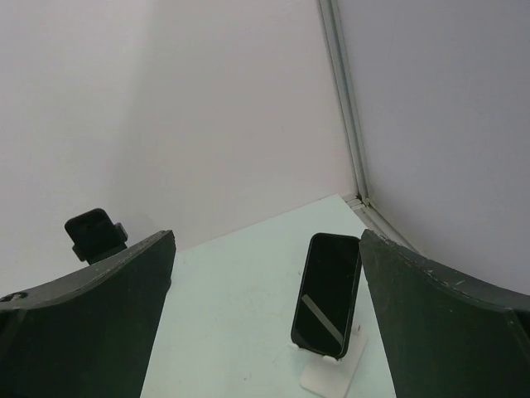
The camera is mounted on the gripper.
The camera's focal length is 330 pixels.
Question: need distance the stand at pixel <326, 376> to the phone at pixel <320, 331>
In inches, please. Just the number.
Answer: 3.7

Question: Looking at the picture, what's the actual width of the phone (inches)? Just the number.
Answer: 2.9

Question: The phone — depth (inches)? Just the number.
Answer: 15.7

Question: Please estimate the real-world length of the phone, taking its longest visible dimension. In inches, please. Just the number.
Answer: 5.8

